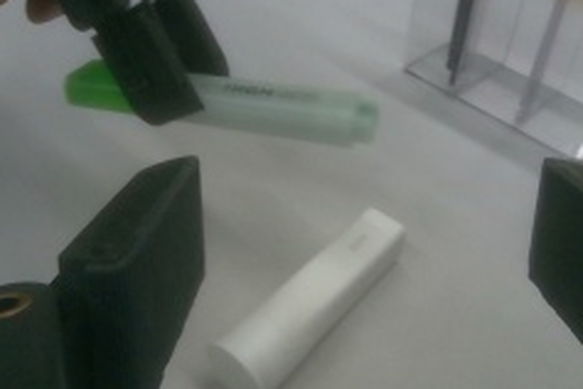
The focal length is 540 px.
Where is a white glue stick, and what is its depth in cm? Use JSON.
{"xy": [264, 348], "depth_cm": 17.0}
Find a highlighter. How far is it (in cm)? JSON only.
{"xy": [303, 112], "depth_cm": 19.0}
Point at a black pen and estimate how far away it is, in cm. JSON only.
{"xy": [456, 35], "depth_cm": 30.3}
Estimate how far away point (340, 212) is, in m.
0.250
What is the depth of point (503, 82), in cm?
29.5
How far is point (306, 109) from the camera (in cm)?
19.0
